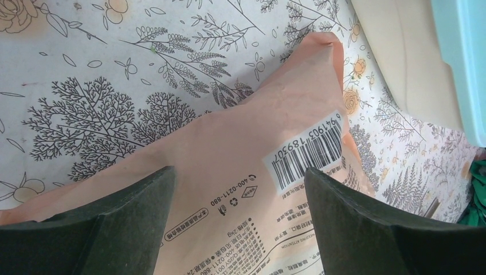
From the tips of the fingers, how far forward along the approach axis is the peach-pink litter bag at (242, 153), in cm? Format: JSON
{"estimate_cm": 1.5}

